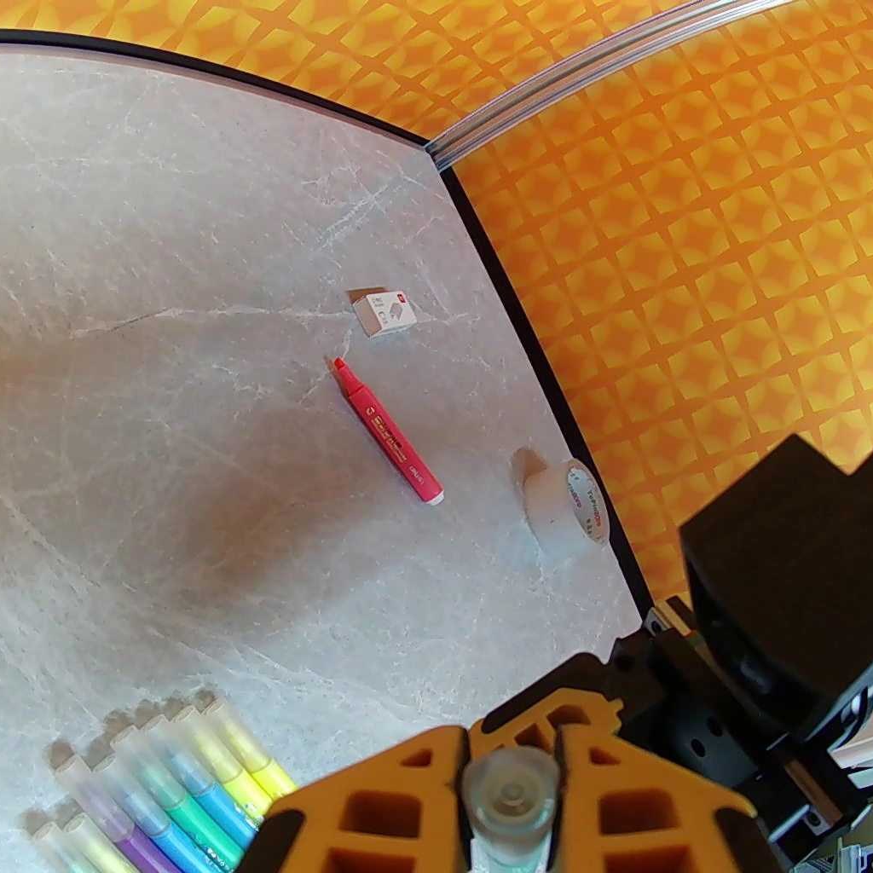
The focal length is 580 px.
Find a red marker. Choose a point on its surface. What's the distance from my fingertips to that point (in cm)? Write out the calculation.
Where the fingertips would meet: pixel (465, 723), depth ≈ 9.2 cm
Red marker: pixel (388, 430), depth ≈ 38.2 cm
Ahead = object depth - fingertip depth = 38.2 - 9.2 = 29.0 cm
Right of the fingertips ≈ -6.7 cm
Down from the fingertips ≈ -6.5 cm
Straight-line distance = √(ahead² + right² + down²) = √(29.0² + (-6.7)² + (-6.5)²) = 30.5 cm
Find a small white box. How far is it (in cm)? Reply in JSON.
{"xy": [385, 311], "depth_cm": 42.5}
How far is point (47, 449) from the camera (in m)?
0.19
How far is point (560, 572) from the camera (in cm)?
55.1
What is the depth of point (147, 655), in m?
0.20
